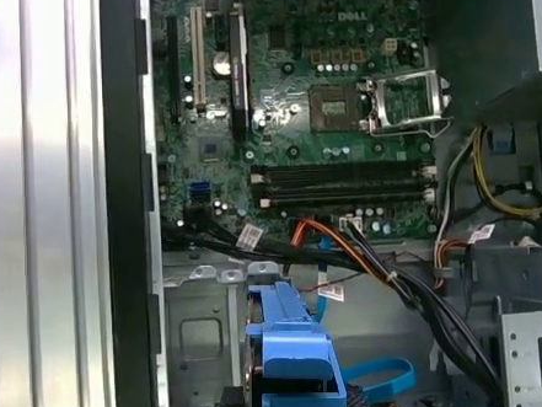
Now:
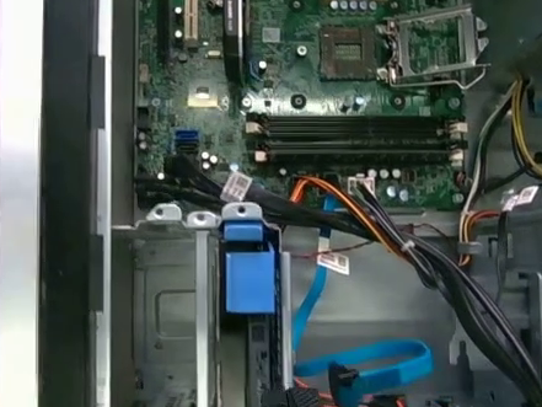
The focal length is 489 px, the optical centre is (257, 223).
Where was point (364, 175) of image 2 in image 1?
[352, 214]
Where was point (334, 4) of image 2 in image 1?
[321, 67]
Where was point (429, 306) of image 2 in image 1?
[410, 321]
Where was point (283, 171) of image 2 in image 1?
[284, 214]
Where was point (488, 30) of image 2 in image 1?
[451, 88]
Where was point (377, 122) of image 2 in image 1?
[361, 167]
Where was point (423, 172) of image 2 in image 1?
[402, 208]
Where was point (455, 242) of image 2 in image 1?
[431, 266]
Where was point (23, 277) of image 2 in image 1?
[62, 314]
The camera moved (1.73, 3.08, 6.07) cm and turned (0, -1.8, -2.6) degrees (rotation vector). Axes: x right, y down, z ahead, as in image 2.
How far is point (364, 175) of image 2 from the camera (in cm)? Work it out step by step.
In image 1: (352, 214)
Lens distortion: small
Without the rotation = (352, 214) rotated by (0, 1.8, 2.6) degrees = (368, 219)
Disparity in y = 219 - 175 = 44 px
Pixels from centre = 219 - 223 = -4 px
Depth = (focal length * move down - pixels from centre * move ahead) / disparity = (489 * 3.08 - (-4) * 6.07) / 44 = (1506.12 - (-24.28)) / 44 = 1530.4 / 44 = 34.8 cm
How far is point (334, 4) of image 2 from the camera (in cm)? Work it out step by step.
In image 1: (321, 67)
Lens distortion: small
Without the rotation = (321, 67) rotated by (0, 1.8, 2.6) degrees = (344, 70)
Disparity in y = 70 - 4 = 66 px
Pixels from centre = 70 - 223 = -153 px
Depth = (focal length * move down - pixels from centre * move ahead) / disparity = (489 * 3.08 - (-153) * 6.07) / 66 = (1506.12 - (-928.71)) / 66 = 2434.83 / 66 = 36.9 cm
